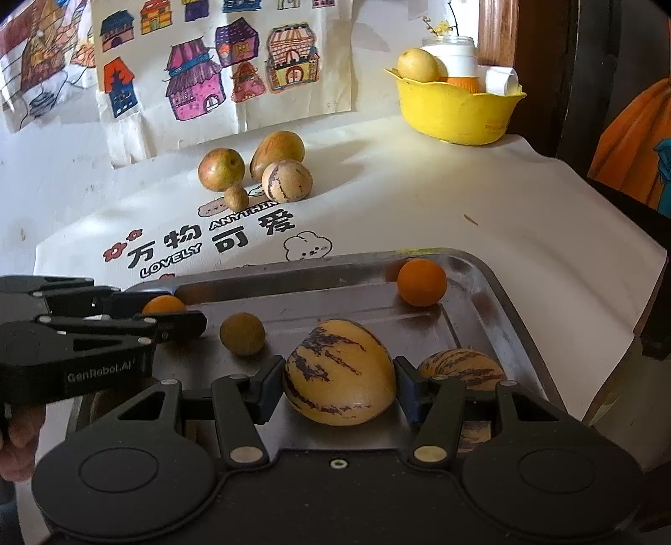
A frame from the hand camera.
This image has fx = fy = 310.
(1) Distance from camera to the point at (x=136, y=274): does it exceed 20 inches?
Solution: No
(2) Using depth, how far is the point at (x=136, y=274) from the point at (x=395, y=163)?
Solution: Approximately 12.6 inches
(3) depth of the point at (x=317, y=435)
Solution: Approximately 6.2 inches
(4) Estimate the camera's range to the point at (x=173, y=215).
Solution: Approximately 12.4 inches
